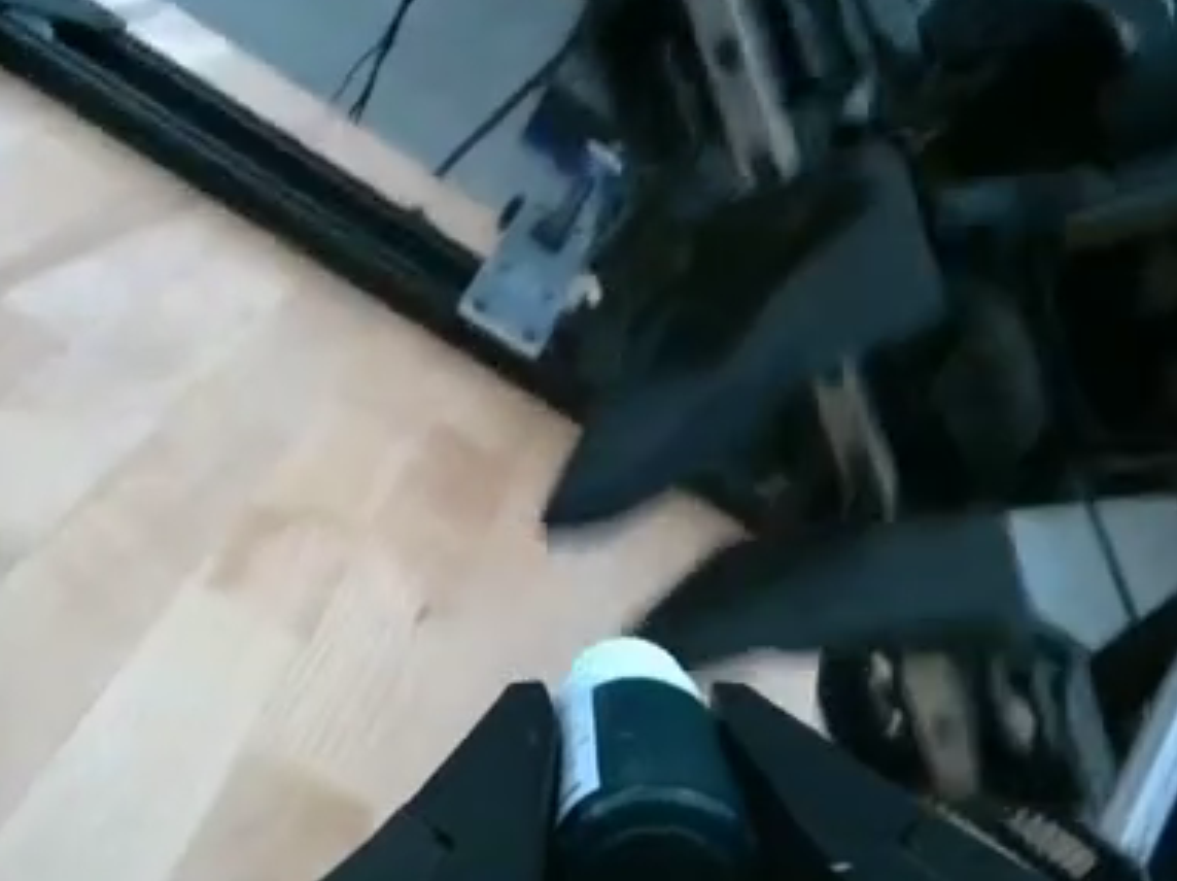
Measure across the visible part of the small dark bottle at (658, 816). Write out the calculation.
Real size ≈ 1.5 cm
Endpoints: (557, 816), (746, 816)
Size in the image = 746 − 557 = 189 px
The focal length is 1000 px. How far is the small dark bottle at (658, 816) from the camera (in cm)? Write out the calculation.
Depth = focal length × real size ÷ size in the image = 1000 × 1.5 ÷ 189 = 7.9 cm
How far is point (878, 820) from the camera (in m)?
0.074
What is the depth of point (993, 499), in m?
0.194
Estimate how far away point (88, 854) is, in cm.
27.5
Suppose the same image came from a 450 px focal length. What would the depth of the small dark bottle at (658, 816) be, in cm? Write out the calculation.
Depth = focal length × real size ÷ size in the image = 450 × 1.5 ÷ 189 = 3.6 cm
